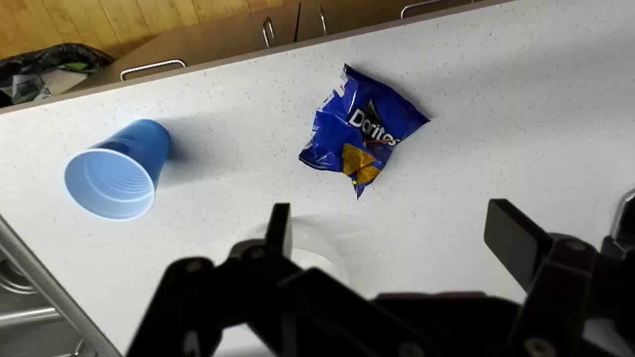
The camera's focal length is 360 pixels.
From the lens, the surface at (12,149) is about 0.493 meters away.
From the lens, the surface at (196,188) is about 0.529 meters away.
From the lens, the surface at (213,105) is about 0.463 meters away.
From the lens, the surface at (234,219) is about 0.560 meters away.
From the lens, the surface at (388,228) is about 0.577 meters away.
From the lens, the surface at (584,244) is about 0.116 meters away.
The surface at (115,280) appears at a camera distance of 0.624 meters.
